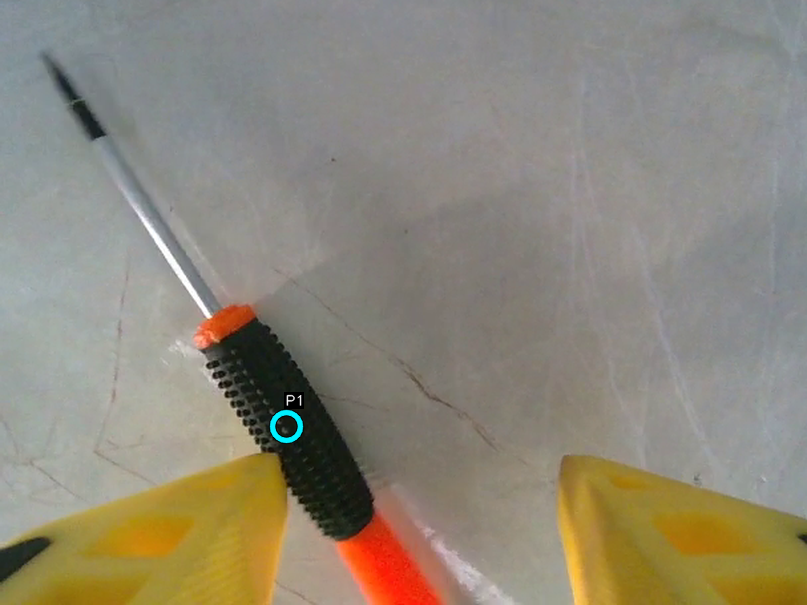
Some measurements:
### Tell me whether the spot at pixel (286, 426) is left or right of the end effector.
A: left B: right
A

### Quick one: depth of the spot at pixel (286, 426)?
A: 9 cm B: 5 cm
A

